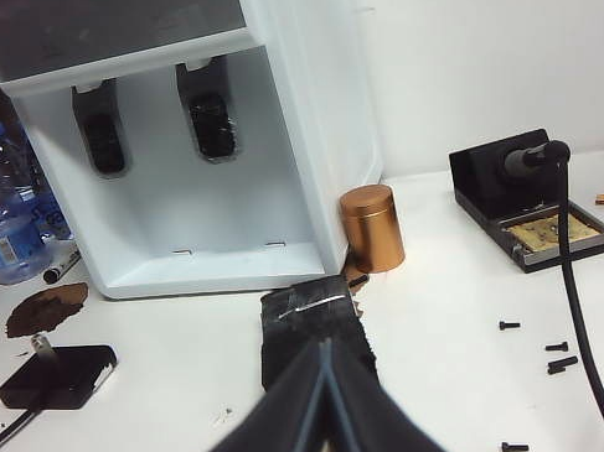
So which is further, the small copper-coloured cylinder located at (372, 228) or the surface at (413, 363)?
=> Comparing the small copper-coloured cylinder located at (372, 228) with the surface at (413, 363), the object at greater depth is the small copper-coloured cylinder located at (372, 228).
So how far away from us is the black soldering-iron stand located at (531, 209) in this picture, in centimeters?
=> Seen from the camera, the black soldering-iron stand located at (531, 209) lies at a depth of 48.1 centimeters.
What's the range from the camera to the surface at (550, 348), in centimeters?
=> The surface at (550, 348) appears at a camera distance of 34.8 centimeters.
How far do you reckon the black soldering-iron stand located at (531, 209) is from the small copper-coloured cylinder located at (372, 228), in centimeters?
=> The black soldering-iron stand located at (531, 209) and the small copper-coloured cylinder located at (372, 228) are 14.1 centimeters apart.
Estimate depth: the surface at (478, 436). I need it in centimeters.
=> The surface at (478, 436) is at a depth of 30.4 centimeters.
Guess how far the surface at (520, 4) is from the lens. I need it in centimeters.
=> The surface at (520, 4) has a depth from the camera of 55.1 centimeters.
